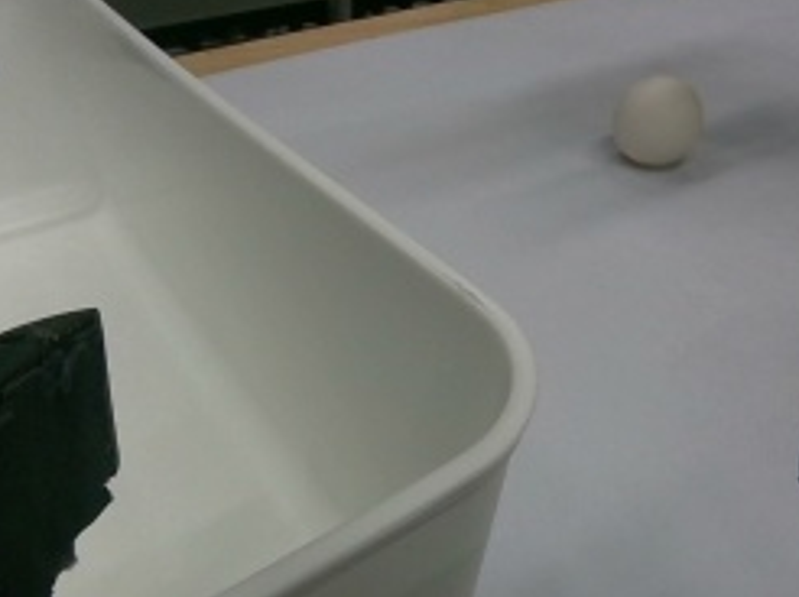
The ball near (657,121) measures 40mm across.
From the lens, the ball near (657,121) is about 314mm away.
From the lens, the bin near (193,329) is about 231mm away.
